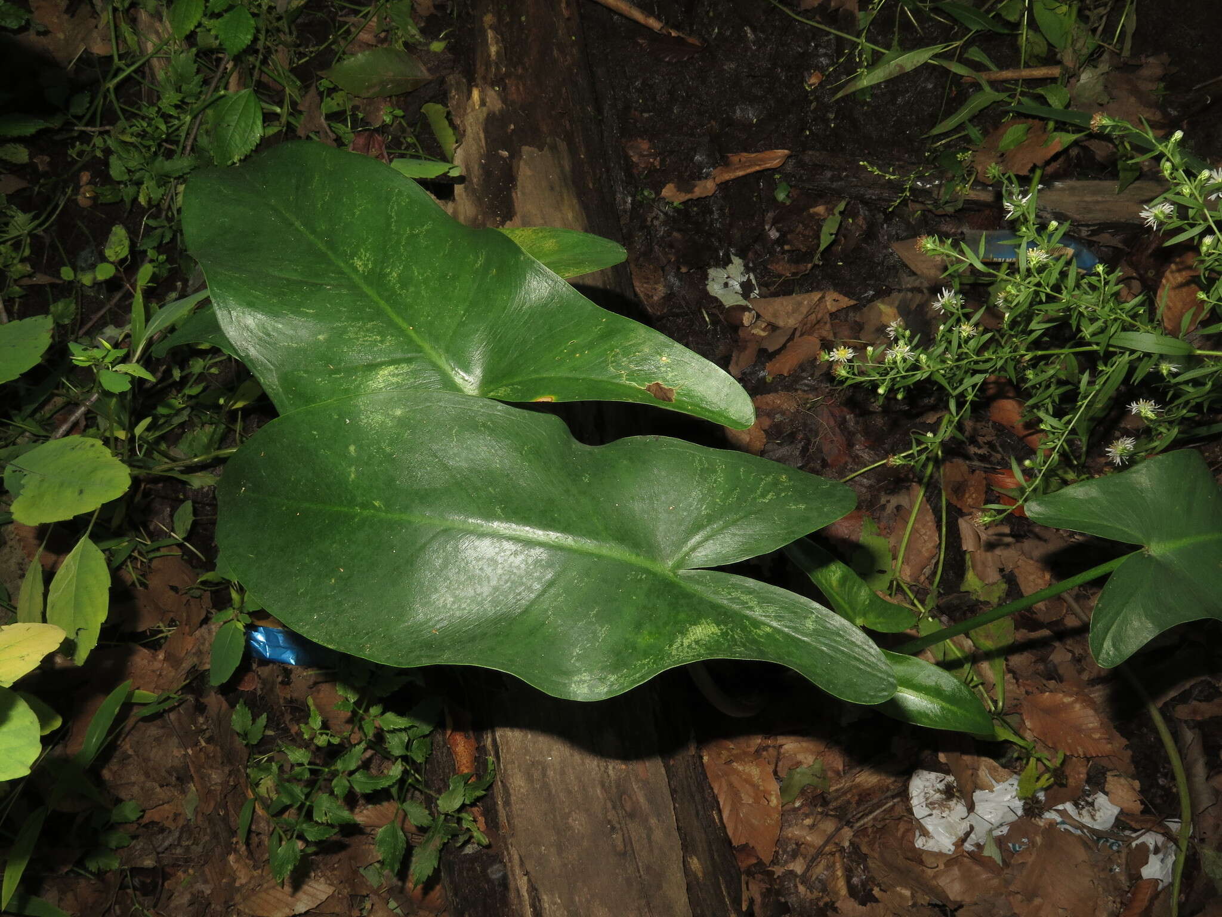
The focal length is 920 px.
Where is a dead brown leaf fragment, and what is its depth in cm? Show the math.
Pixel: (725, 174)
Edge pixels: (663, 198), (788, 150)
Size in the image = √((788 - 663)² + (198 - 150)²) = 134 px
Physical size ≈ 5.3 cm
Depth = focal length · physical size / size in the image = 920 · 5.3 / 134 = 36.4 cm
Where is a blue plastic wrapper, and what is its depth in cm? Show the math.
Pixel: (1009, 247)
Edge pixels: (963, 240), (1098, 258)
Size in the image = √((1098 - 963)² + (258 - 240)²) = 136 px
Physical size ≈ 5.1 cm
Depth = focal length · physical size / size in the image = 920 · 5.1 / 136 = 34.5 cm
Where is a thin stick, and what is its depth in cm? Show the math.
Pixel: (1020, 73)
Edge pixels: (963, 77), (1060, 71)
Size in the image = √((1060 - 963)² + (77 - 71)²) = 97 px
Physical size ≈ 3.7 cm
Depth = focal length · physical size / size in the image = 920 · 3.7 / 97 = 35.1 cm
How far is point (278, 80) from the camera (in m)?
0.34
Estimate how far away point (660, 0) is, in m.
0.38
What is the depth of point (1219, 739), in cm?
30.2
